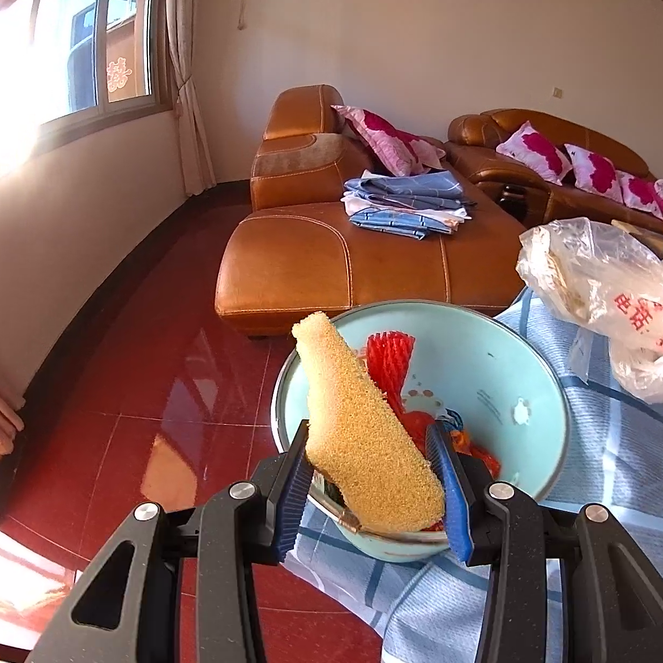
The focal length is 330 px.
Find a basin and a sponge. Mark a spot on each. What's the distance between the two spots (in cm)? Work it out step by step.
Basin: at (542, 403), depth: about 24.6 cm
Sponge: at (365, 424), depth: about 9.9 cm
Offset in the image plane: about 14.6 cm
Depth offset = 24.6 - 9.9 = 14.7 cm
Distance = sqrt(offset in the image plane^2 + depth offset^2) = sqrt(14.6^2 + 14.7^2) = 20.7 cm
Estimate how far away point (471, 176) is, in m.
1.603
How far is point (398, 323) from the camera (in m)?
0.314
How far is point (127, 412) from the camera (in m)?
0.861
